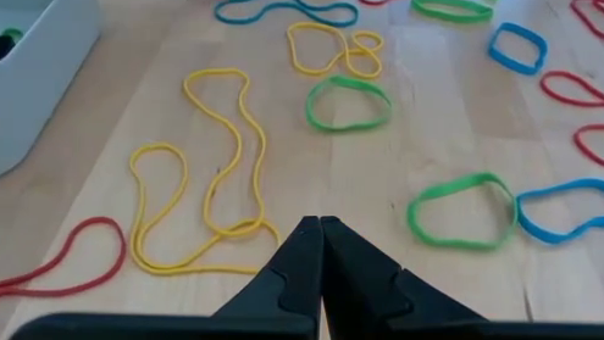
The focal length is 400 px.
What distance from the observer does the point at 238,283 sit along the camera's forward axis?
0.621 feet

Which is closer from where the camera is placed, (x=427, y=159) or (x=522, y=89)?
(x=427, y=159)

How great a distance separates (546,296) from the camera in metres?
0.204

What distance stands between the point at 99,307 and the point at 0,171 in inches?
4.16

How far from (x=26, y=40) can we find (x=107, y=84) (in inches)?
2.73

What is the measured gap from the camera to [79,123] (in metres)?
0.245

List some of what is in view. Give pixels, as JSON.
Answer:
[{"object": "yellow band", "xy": [222, 177]}]

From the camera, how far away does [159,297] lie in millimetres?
179

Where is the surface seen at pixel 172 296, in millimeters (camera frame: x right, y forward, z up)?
(-61, 181, -59)

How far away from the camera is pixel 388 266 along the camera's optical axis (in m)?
0.076

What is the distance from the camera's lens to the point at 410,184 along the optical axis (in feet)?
0.795

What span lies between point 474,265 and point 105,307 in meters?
0.183

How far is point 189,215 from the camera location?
0.210m

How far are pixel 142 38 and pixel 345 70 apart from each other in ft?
0.550

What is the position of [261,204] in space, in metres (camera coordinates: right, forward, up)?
(-0.023, 0.220, -0.019)

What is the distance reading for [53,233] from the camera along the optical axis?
19.4 centimetres

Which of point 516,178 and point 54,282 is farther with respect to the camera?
point 516,178

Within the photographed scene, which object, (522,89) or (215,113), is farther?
(522,89)
